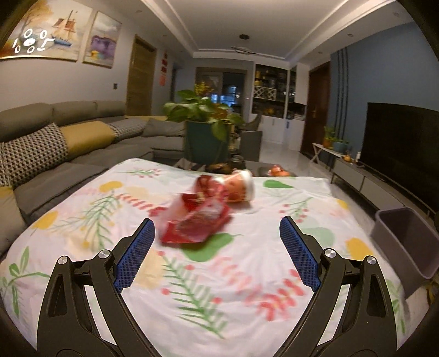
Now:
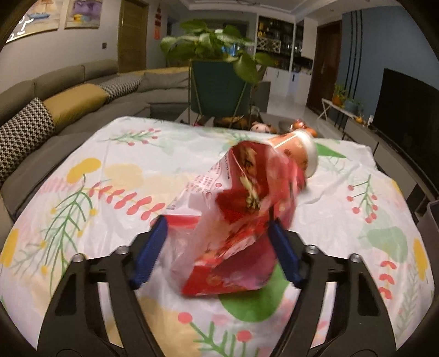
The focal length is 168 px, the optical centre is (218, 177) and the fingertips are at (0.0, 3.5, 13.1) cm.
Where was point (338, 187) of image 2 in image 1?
[275, 205]
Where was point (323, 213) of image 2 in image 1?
[255, 218]
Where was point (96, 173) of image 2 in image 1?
[120, 189]
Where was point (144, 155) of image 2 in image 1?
[150, 183]
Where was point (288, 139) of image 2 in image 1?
[235, 177]
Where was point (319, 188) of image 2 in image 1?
[260, 206]
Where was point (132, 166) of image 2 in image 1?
[142, 188]
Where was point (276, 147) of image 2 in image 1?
[224, 181]
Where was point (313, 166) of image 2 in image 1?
[251, 192]
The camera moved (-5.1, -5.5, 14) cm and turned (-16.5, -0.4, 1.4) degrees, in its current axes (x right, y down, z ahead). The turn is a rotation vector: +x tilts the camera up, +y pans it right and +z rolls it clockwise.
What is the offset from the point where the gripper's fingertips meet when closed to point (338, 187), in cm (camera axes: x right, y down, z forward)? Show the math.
In image 1: (275, 205)
Lens distortion: too large to triangulate
Depth by eye ≈ 19.0 cm
Right of the camera ≈ 16.9 cm
Down from the camera ≈ 1.4 cm
Offset = (right, down, depth) − fingertips = (16.9, 1.4, 19.0) − (0.0, 3.5, 13.1) = (16.9, -2.1, 5.9) cm
Between the fingers? no
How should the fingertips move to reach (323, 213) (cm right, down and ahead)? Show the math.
In image 1: (255, 218)
Lens distortion: too large to triangulate
Depth by eye ≈ 15.8 cm
Right of the camera ≈ 11.7 cm
Down from the camera ≈ 4.0 cm
Offset = (right, down, depth) − fingertips = (11.7, 4.0, 15.8) − (0.0, 3.5, 13.1) = (11.7, 0.5, 2.7) cm
Between the fingers? no
